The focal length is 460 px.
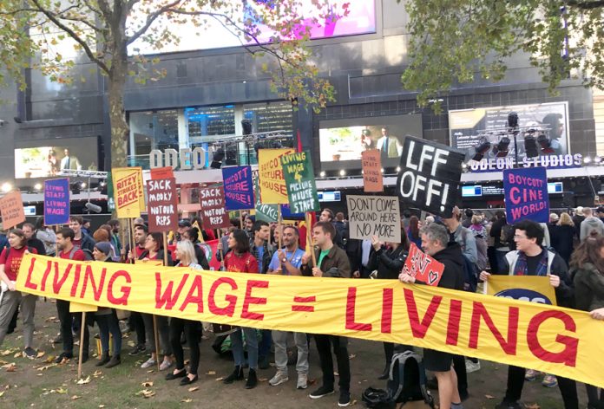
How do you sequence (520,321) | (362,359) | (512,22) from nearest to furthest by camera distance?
(520,321), (362,359), (512,22)

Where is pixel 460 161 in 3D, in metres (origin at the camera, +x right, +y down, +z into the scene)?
(1.66, -0.45, 4.79)

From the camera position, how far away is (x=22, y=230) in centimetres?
771

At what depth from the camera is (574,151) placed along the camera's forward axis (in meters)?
23.5

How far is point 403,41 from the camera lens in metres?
25.7

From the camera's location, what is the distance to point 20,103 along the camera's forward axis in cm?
2922

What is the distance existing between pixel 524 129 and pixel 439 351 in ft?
69.1

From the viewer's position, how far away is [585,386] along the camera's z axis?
5410mm

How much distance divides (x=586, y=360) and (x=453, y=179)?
204 cm

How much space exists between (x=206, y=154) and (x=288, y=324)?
22813mm

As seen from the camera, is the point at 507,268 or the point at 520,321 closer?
the point at 520,321

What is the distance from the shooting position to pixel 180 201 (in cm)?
2497

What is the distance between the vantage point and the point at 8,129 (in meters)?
29.6

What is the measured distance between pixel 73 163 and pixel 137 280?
2517 cm

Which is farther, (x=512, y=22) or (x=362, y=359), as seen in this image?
(x=512, y=22)

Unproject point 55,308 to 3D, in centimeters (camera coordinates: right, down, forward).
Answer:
(-594, 251, 1098)

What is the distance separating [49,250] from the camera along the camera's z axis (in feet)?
38.9

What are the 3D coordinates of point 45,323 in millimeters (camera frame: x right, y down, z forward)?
(-5402, 2514, 9625)

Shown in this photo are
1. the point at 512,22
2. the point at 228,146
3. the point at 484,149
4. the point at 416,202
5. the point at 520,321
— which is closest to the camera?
the point at 520,321

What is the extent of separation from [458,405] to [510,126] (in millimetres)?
17792

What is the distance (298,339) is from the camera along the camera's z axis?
579 cm

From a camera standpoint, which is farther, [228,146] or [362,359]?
[228,146]

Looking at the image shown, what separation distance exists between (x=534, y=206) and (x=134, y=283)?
5.66 metres
